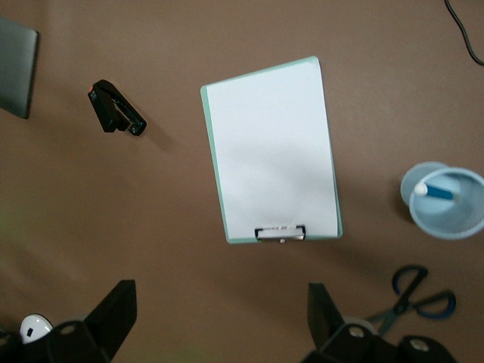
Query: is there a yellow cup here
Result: Nope
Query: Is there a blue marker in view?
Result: Yep
